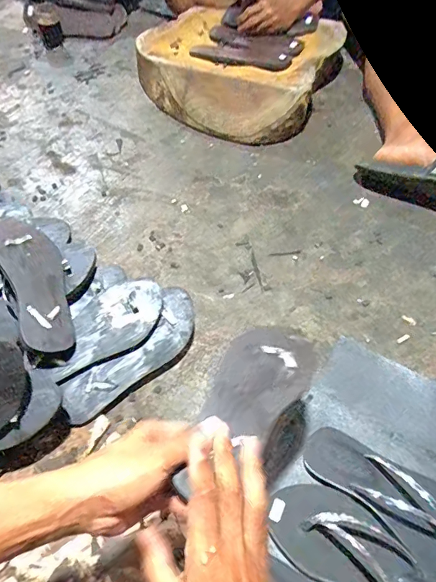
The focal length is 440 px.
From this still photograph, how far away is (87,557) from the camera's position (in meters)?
0.502

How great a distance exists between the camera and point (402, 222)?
84.5 cm

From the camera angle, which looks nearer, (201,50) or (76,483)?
(76,483)

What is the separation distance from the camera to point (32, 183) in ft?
2.941

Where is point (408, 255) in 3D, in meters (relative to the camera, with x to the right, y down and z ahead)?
(0.347, -0.064, 0.802)

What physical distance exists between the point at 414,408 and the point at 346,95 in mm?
825

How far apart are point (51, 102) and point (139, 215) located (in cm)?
46.1

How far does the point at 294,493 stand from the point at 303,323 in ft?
0.871

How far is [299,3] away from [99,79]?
531 mm

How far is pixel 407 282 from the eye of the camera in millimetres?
767

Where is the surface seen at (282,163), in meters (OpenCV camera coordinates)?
(0.138, -0.275, 0.954)

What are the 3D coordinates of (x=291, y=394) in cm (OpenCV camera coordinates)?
(7.5, 10.6, 44.7)

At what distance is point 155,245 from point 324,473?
480mm

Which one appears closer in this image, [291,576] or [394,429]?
[291,576]

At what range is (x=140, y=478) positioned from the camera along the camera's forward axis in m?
0.338

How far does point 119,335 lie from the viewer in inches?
24.88

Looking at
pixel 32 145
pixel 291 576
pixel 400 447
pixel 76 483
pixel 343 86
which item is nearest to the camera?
pixel 76 483

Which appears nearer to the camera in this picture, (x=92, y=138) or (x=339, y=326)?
(x=339, y=326)

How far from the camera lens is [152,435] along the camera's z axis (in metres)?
0.370

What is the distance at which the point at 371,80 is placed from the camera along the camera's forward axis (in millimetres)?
1030

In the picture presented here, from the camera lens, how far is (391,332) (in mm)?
704

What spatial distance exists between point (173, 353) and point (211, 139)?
22.12 inches

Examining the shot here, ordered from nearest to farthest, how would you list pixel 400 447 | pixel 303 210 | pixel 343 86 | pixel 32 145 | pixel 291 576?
pixel 291 576, pixel 400 447, pixel 303 210, pixel 32 145, pixel 343 86
